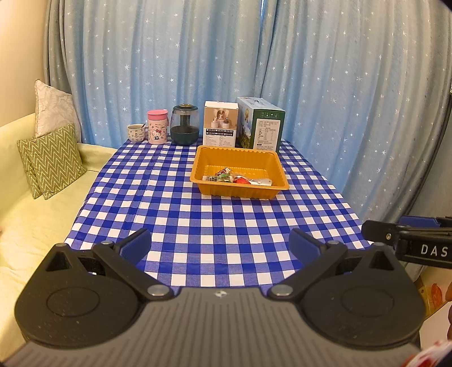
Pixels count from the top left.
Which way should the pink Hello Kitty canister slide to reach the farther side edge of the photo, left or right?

right

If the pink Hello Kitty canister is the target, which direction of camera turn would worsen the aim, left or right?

right

